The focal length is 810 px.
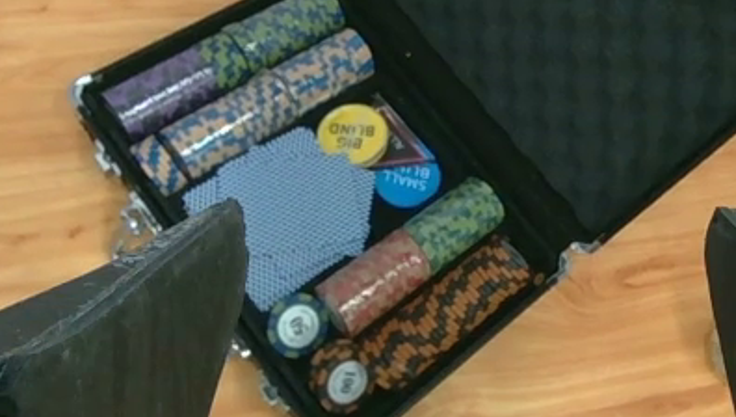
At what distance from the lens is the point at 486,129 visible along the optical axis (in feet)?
1.884

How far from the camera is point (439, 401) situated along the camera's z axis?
547mm

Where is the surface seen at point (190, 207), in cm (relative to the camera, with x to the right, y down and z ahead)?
(-11.2, -0.2, 54.3)

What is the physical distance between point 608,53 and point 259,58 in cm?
24.1

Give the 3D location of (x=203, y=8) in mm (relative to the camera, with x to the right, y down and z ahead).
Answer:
(-124, -154, 625)

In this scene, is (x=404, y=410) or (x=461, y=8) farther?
(x=461, y=8)

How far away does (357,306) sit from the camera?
51.6 centimetres

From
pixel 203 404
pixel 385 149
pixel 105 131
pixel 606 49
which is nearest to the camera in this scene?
pixel 203 404

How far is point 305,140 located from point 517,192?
15.2 centimetres

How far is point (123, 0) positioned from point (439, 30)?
238 millimetres

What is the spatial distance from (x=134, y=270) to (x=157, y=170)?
430 mm

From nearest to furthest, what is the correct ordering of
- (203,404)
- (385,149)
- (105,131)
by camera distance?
(203,404) < (105,131) < (385,149)

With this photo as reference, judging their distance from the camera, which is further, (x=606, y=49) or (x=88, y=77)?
(x=88, y=77)

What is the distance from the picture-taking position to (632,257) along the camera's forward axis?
1.969ft

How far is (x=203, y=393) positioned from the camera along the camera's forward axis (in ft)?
0.446

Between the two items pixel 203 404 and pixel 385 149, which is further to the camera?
pixel 385 149

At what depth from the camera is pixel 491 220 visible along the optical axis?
1.815 ft

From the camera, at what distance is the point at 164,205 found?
529 millimetres

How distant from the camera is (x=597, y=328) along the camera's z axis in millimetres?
578

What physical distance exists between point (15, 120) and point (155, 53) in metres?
0.103

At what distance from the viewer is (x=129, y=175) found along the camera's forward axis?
53.1 centimetres

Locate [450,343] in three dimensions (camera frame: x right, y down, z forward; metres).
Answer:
(0.055, 0.086, 0.526)

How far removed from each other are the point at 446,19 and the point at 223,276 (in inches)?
18.26
